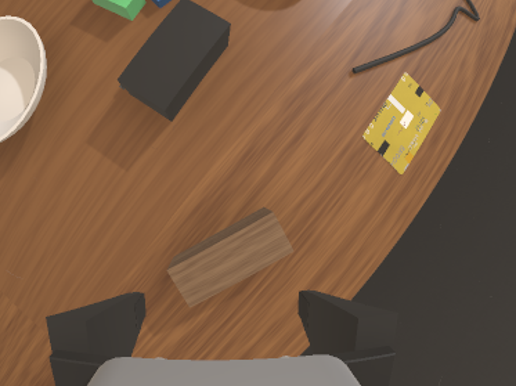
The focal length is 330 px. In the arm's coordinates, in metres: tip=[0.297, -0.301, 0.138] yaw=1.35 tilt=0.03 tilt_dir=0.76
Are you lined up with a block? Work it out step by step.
Block: at (228, 256)
Going straight down, the gripper lands at: (218, 269)
Offset right in the image: about 0.007 m
Offset up in the image: about 0.010 m
Image right, in the arm's axes = (cos(yaw), sin(yaw)) = (cos(1.35), sin(1.35)) = (0.219, 0.976)
Image up, in the arm's axes = (-sin(yaw), cos(yaw)) = (-0.976, 0.219)
Move = offset right * image right + offset up * image up = 0.007 * (0.219, 0.976) + 0.010 * (-0.976, 0.219) = (-0.008, 0.009) m
Target = tip + move = (0.297, -0.301) + (-0.008, 0.009) = (0.289, -0.292) m
Length of the move = sqrt((-0.008)^2 + 0.009^2) = 0.012 m
Lined up (within 0.02 m)? 0.012 < 0.02, so yes
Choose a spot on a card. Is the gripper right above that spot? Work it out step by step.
Card: at (401, 123)
Going straight down, the gripper lands at: (218, 269)
Offset right in the image: about 0.172 m
Offset up in the image: about 0.114 m
Image right, in the arm's axes = (cos(yaw), sin(yaw)) = (cos(1.35), sin(1.35)) = (0.219, 0.976)
Image up, in the arm's axes = (-sin(yaw), cos(yaw)) = (-0.976, 0.219)
Move = offset right * image right + offset up * image up = 0.172 * (0.219, 0.976) + 0.114 * (-0.976, 0.219) = (-0.074, 0.193) m
Target = tip + move = (0.297, -0.301) + (-0.074, 0.193) = (0.223, -0.108) m
Length of the move = sqrt((-0.074)^2 + 0.193^2) = 0.207 m
Lined up (within 0.02 m)? 0.207 >= 0.02, so no
